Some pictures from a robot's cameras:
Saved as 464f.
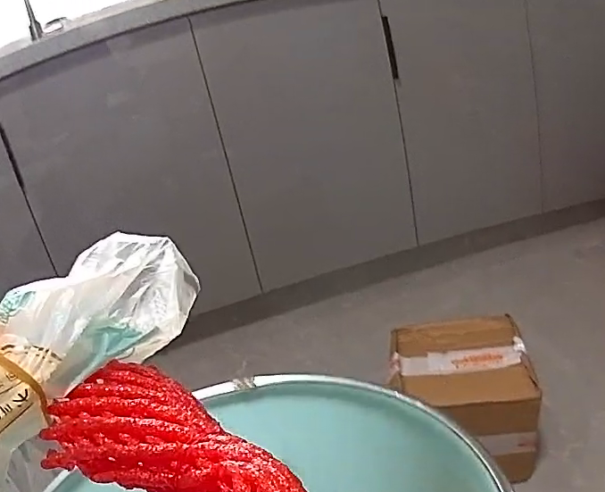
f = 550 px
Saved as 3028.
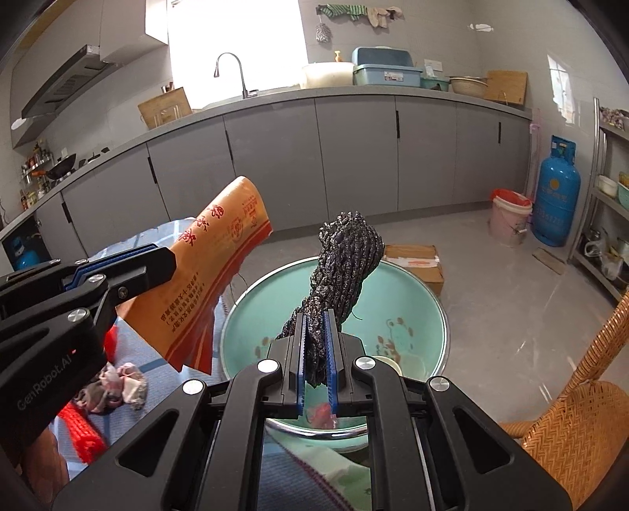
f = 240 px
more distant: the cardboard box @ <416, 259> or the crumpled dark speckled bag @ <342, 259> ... the cardboard box
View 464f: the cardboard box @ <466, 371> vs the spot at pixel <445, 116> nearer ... the cardboard box @ <466, 371>
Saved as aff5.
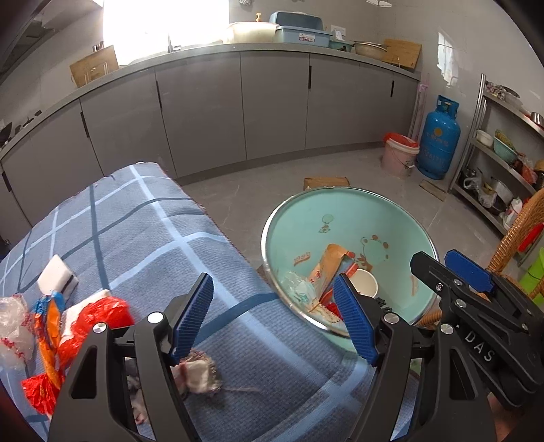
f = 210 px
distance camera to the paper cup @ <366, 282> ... 0.335m
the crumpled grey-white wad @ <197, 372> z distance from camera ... 0.112m
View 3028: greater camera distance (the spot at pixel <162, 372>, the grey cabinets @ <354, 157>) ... the grey cabinets @ <354, 157>
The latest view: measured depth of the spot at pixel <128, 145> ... 0.846m
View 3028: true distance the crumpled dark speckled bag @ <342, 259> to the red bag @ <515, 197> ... 1.415m
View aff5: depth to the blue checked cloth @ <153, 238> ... 0.217m
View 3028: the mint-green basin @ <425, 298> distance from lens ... 0.235m
